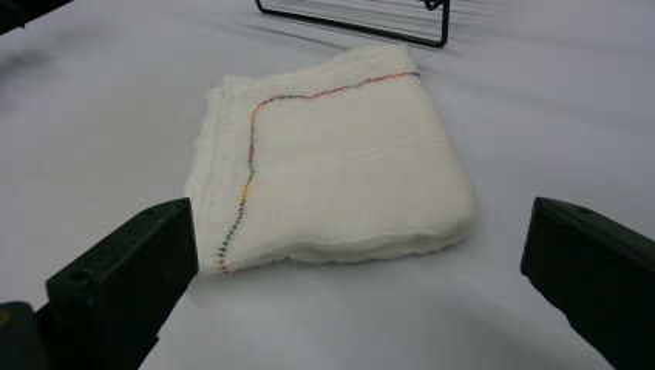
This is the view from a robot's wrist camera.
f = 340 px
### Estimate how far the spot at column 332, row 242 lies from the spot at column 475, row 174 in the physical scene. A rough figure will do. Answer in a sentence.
The Euclidean distance from the spot at column 475, row 174 to the spot at column 332, row 242 measures 0.08 m.

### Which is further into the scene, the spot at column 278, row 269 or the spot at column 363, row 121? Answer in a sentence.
Looking at the spot at column 278, row 269 and the spot at column 363, row 121, the one further back is the spot at column 363, row 121.

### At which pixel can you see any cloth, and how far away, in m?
column 340, row 164, 0.18 m

